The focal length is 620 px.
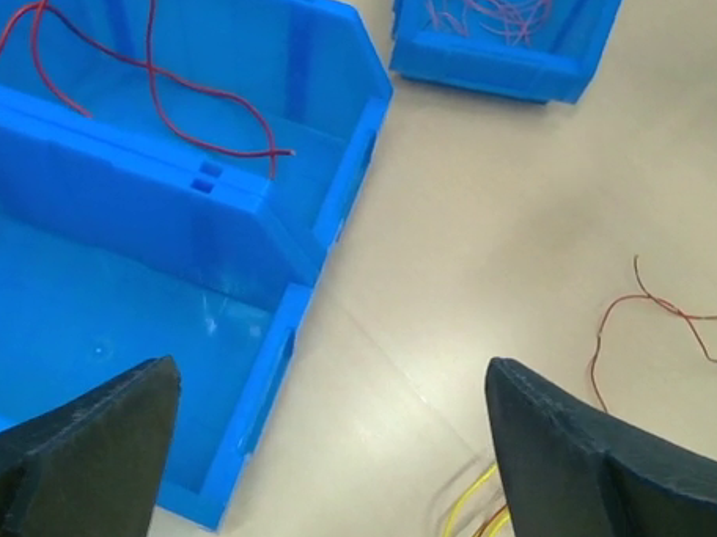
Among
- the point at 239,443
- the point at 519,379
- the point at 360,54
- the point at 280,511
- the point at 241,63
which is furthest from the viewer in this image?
the point at 241,63

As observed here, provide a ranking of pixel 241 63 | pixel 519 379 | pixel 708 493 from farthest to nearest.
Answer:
pixel 241 63
pixel 519 379
pixel 708 493

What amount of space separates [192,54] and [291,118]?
82 millimetres

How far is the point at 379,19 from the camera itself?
0.542 metres

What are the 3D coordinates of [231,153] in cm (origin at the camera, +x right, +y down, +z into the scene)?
(-9.1, -8.3, 44.7)

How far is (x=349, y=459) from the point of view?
0.367 m

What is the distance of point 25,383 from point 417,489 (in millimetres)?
241

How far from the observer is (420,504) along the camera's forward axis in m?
0.360

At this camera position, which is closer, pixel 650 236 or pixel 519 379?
pixel 519 379

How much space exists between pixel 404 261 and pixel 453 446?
13.2 centimetres

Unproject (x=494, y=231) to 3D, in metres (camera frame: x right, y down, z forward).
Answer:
(0.100, -0.027, 0.456)

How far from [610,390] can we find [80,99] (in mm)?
427

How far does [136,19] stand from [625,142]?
38.8 centimetres

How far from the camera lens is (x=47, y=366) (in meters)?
0.364

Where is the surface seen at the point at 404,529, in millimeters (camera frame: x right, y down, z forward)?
(27, 154, 353)

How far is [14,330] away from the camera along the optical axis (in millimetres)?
371

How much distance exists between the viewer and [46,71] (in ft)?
1.351

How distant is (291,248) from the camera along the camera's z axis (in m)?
0.336

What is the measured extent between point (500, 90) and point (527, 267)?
0.144m

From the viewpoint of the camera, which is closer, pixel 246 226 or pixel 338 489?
pixel 246 226

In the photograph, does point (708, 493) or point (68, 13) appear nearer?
point (708, 493)

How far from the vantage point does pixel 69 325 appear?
378 millimetres

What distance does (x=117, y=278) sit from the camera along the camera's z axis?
395mm
